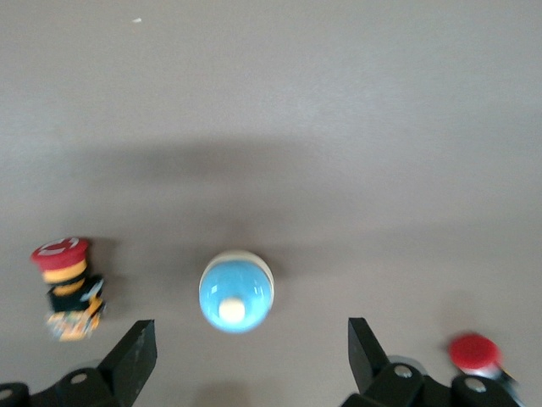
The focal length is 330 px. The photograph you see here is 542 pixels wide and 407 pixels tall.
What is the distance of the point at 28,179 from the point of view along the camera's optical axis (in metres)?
0.267

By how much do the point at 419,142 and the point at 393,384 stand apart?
21.0cm

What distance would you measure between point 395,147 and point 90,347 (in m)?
0.324

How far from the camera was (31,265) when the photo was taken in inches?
11.17

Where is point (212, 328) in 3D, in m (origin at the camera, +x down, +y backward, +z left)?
(0.113, -0.298, 0.055)

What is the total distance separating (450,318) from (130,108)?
32.7 centimetres

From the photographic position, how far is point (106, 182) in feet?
0.880

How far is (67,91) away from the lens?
0.828ft

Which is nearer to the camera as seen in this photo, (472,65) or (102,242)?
(472,65)

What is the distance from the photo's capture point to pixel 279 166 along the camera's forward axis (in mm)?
266

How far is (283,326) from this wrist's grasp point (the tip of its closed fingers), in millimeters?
144

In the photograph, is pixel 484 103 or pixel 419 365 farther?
pixel 419 365

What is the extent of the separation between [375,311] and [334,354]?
0.056 meters

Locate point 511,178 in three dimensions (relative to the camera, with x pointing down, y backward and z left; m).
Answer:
(-0.022, -0.267, -0.196)

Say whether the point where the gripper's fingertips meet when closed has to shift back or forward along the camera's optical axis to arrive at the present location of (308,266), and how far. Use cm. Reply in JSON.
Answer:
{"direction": "forward", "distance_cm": 12.0}

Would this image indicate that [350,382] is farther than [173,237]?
Yes

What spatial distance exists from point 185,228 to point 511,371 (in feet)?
1.083

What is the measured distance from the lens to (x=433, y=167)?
0.265 meters

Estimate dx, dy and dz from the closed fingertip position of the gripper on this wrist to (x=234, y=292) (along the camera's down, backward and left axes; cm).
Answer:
(0.7, -8.8, 1.9)

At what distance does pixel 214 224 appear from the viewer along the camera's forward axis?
0.276 meters

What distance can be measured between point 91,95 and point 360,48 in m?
0.210

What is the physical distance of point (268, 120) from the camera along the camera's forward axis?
0.845 ft

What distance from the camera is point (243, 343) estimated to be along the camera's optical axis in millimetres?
301

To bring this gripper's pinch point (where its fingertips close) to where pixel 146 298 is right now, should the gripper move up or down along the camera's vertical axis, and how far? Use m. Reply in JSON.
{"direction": "down", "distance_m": 0.024}

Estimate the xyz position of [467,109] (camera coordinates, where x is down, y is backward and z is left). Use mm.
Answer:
(-75, -255, -153)
